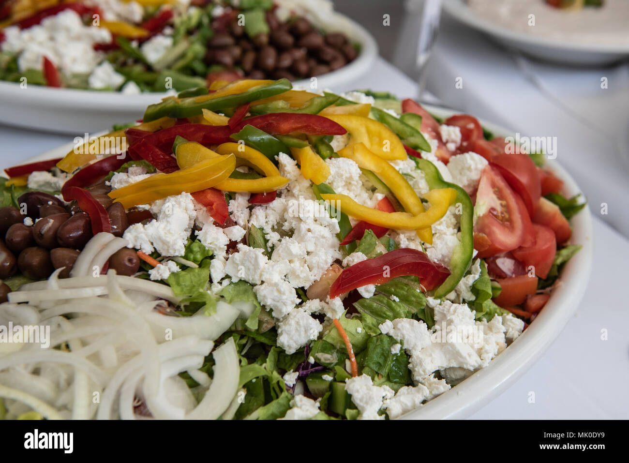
more distant of the shredded carrot near 347,347 / the red tomato slice near 497,216: red tomato slice
true width of the brown olive near 37,202 (metres): 0.015
the brown olive near 37,202 end-to-end length (metres): 0.024
distance from the white plate near 528,339 to the red tomato slice near 497,216 (metres): 0.096
estimated width of the shredded carrot near 347,347 (metres): 0.003
the red tomato slice near 497,216 est. width (metres): 0.030
